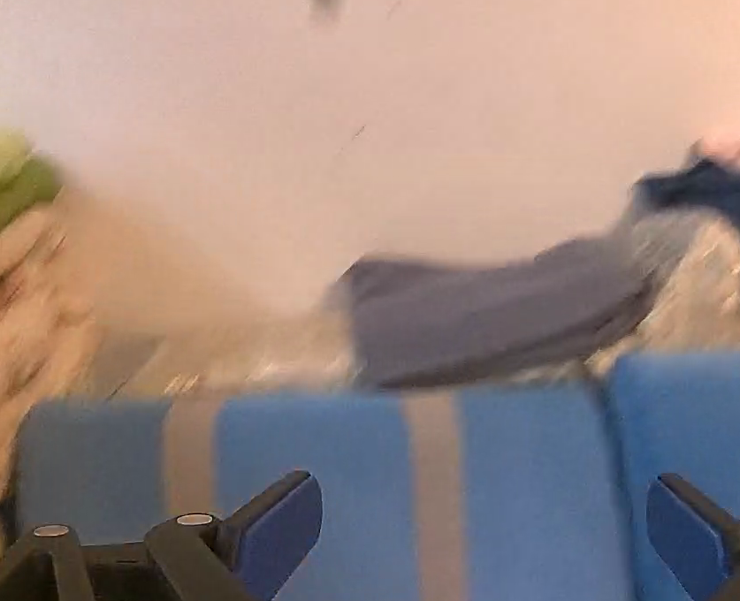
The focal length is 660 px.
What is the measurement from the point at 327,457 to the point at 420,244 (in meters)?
0.345

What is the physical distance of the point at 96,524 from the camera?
0.485m

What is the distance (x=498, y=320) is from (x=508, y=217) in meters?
0.184

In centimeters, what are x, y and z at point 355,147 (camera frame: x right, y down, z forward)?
(-2.0, -18.1, 76.9)

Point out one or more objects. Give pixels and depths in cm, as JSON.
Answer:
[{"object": "folded grey-blue garment", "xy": [492, 311], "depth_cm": 65.2}]

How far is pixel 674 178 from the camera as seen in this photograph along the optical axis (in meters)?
0.691

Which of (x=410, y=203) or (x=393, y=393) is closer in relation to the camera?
(x=393, y=393)

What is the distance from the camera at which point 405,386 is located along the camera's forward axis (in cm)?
60.6

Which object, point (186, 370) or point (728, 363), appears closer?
point (728, 363)

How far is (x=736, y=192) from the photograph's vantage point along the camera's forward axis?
620 mm

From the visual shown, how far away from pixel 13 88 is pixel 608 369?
81.3 centimetres

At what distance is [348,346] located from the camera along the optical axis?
0.646 m

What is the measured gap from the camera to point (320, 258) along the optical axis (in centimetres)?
79.6

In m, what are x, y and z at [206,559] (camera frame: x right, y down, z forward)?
(-0.024, 0.036, 0.087)

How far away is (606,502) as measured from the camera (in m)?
0.535

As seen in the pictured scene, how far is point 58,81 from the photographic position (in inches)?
29.93

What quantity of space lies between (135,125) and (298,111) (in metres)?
0.209

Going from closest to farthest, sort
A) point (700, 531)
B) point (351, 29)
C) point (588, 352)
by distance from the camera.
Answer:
point (700, 531) → point (588, 352) → point (351, 29)
